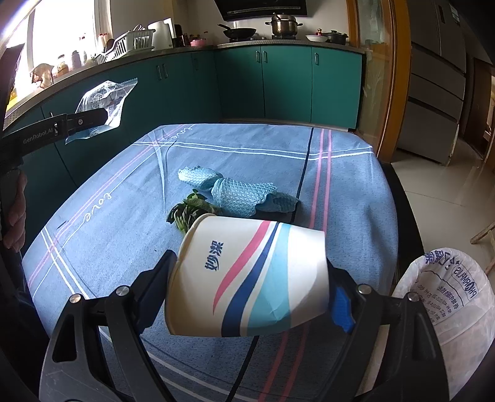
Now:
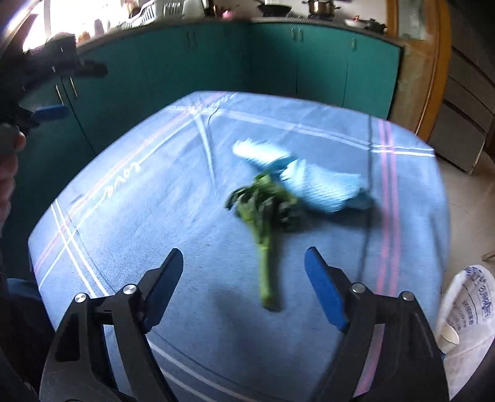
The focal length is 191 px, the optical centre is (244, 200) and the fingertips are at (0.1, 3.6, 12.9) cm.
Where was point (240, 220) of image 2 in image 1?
[178, 230]
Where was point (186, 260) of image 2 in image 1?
[140, 263]
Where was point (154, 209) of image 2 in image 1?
[120, 228]
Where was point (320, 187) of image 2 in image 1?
[236, 197]
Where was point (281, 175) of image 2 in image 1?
[211, 192]
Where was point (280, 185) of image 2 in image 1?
[203, 200]
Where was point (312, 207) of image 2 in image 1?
[232, 214]
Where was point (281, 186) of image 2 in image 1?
[203, 201]
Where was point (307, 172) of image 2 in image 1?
[224, 187]
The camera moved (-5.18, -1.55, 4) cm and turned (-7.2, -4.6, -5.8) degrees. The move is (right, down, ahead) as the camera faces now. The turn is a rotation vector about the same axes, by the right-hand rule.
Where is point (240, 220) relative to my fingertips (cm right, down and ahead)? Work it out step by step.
In image 1: (178, 230)
Lens distortion: too large to triangulate
Depth by eye ≈ 16.4 cm
Right of the camera = (x − centre x) × depth ÷ focal length = (240 − 244) × 16.4 ÷ 191 = -0.3 cm
Down from the camera = (y − centre y) × depth ÷ focal length = (220 − 200) × 16.4 ÷ 191 = 1.7 cm
Offset = (right, down, depth) − fingertips = (-0.3, 1.7, 16.4) − (0.1, 3.6, 12.9) = (-0.4, -1.9, 3.5) cm
Is that point where the fingertips would close? no
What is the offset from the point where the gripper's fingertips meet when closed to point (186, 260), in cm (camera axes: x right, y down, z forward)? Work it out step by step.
In image 1: (140, 263)
Lens distortion: too large to triangulate
Depth by eye ≈ 14.2 cm
Right of the camera ≈ -4.6 cm
Down from the camera ≈ 4.8 cm
Offset = (right, down, depth) − fingertips = (-4.6, 4.8, 14.2) − (0.1, 3.6, 12.9) = (-4.7, 1.2, 1.3) cm
Is that point where the fingertips would close? maybe
